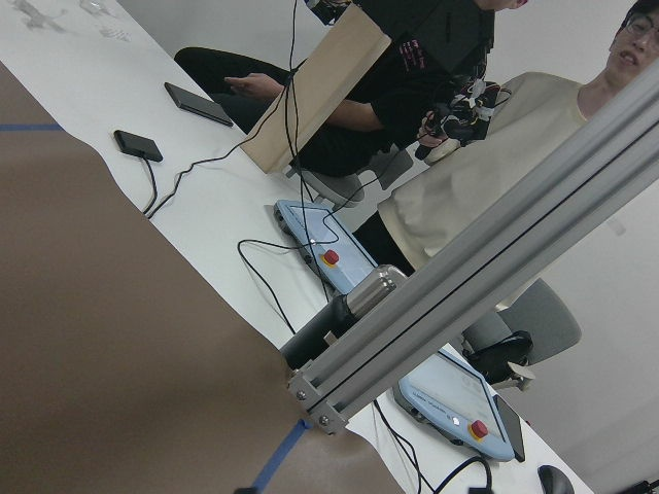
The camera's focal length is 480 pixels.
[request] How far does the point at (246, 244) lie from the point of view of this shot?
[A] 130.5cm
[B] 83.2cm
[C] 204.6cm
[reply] B
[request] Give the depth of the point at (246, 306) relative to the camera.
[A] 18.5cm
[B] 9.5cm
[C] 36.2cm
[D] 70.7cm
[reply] D
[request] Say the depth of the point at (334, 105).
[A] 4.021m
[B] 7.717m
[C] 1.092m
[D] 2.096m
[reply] C
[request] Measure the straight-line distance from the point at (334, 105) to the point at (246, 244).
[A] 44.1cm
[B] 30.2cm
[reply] A
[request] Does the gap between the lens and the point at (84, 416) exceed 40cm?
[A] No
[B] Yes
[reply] A
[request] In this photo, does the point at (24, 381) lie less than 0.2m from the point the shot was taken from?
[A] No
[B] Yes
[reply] A
